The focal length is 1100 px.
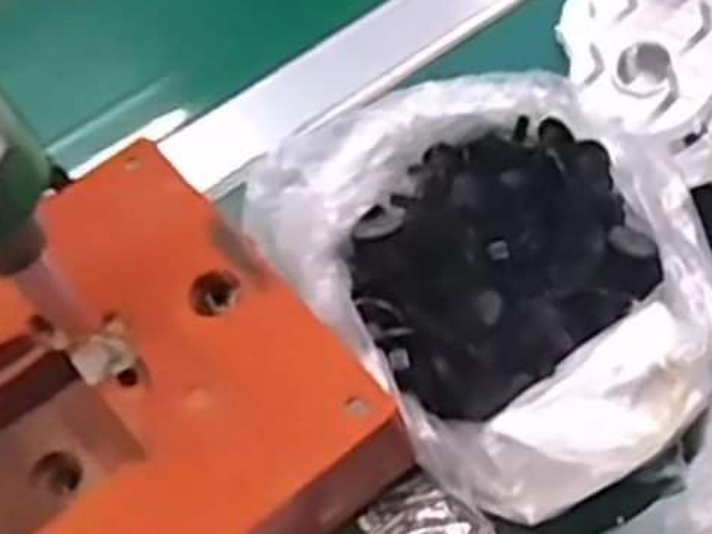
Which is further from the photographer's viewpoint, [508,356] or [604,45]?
[604,45]

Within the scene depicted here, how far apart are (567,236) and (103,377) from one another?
168 mm

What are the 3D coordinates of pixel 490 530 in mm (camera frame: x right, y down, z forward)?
(47, 93, 386)

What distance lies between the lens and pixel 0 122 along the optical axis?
11.12 inches

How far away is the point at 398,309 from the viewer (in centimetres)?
42.0

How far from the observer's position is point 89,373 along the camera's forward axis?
0.395 meters

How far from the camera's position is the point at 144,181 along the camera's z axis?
419mm

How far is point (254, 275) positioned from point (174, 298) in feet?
0.088

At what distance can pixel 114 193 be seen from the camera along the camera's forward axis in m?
0.416

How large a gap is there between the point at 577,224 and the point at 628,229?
1.9cm

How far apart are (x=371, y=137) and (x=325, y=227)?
0.049m

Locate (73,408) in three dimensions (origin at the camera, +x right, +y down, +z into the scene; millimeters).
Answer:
(-94, 49, 412)

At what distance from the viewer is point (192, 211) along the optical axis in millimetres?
408

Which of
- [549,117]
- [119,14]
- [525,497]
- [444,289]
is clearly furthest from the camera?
[119,14]

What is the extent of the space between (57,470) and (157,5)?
0.851 meters

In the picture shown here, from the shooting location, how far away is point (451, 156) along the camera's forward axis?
46.7 centimetres

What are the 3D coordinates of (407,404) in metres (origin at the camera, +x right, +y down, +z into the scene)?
(0.019, 0.049, 0.403)

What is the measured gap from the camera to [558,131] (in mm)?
460

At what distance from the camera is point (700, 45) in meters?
0.456

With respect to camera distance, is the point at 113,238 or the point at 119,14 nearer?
the point at 113,238

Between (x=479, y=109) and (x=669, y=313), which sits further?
(x=479, y=109)

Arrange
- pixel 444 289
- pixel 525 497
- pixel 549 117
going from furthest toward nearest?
pixel 549 117 → pixel 444 289 → pixel 525 497

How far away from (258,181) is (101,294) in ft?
0.282
